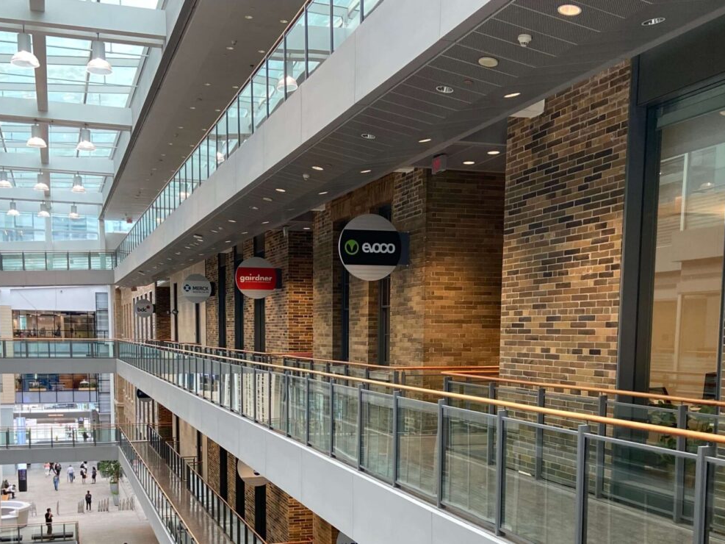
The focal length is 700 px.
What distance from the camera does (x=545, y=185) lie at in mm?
7630

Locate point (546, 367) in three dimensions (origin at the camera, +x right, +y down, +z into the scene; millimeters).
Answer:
(1978, 1022, 7532)

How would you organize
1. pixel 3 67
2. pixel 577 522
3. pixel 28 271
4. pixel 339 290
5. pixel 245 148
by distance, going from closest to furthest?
pixel 577 522 → pixel 245 148 → pixel 339 290 → pixel 3 67 → pixel 28 271

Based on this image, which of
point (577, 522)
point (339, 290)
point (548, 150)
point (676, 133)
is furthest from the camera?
point (339, 290)

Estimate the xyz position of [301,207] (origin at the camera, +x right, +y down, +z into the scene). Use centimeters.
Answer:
(-103, -108, 1166)

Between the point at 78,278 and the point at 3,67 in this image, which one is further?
the point at 78,278

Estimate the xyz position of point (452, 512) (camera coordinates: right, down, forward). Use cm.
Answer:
(67, 177, 515)

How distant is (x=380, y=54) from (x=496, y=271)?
5610 millimetres

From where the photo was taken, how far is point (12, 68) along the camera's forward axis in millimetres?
17304

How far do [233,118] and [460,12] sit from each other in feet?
24.2

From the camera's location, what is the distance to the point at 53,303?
4538 cm

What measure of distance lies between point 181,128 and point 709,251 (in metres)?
13.9

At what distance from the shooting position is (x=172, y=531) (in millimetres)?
17186

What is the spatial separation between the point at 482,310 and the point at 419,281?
43.8 inches

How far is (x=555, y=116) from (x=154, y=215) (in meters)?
15.6

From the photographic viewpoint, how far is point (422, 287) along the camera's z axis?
10.4m

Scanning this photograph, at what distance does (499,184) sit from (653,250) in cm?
437

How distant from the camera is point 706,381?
607cm

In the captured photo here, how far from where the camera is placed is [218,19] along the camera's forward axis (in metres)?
10.9

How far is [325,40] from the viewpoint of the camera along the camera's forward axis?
24.4 ft

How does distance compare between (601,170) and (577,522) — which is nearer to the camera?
(577,522)

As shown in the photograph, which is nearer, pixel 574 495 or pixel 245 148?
pixel 574 495

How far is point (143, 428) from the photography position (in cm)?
2851
